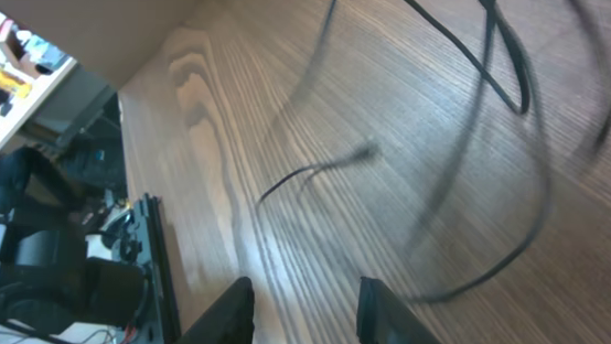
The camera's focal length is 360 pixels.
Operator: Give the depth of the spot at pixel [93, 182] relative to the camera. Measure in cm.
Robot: Approximately 198.9 cm.
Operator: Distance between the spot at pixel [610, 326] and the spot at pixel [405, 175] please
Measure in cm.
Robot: Approximately 15.6 cm.
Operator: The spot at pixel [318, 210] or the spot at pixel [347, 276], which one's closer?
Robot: The spot at pixel [347, 276].
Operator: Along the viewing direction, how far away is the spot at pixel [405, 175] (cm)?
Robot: Approximately 29.7 cm.
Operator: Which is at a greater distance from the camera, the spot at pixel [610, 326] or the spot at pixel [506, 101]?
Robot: The spot at pixel [506, 101].
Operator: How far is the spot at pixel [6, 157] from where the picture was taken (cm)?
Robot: Approximately 190.2 cm.
